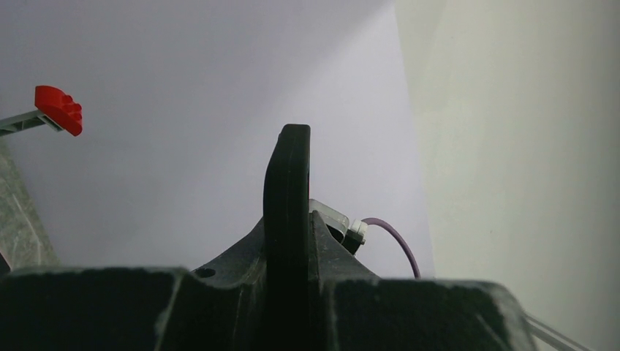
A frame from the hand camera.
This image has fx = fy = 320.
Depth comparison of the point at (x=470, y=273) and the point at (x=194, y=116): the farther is the point at (x=470, y=273).
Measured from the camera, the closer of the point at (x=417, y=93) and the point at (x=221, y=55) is the point at (x=221, y=55).
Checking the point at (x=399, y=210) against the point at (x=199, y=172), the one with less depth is the point at (x=199, y=172).
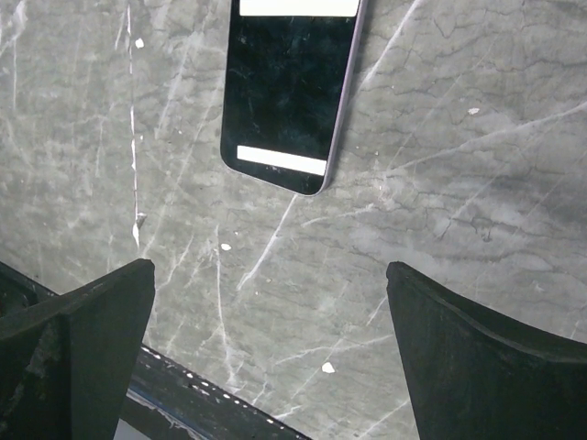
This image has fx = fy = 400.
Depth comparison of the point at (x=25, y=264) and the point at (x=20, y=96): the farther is the point at (x=25, y=264).
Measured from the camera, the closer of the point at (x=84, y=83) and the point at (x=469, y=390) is the point at (x=469, y=390).
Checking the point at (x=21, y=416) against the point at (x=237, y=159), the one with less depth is the point at (x=21, y=416).
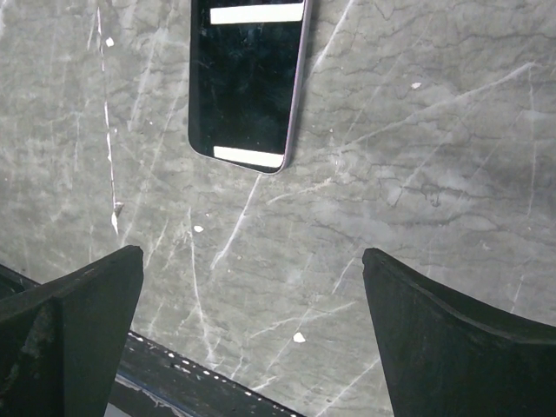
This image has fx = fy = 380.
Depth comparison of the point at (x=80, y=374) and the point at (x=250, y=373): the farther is the point at (x=250, y=373).
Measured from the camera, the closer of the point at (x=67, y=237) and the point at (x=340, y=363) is the point at (x=340, y=363).
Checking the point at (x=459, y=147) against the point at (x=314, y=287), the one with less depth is the point at (x=459, y=147).
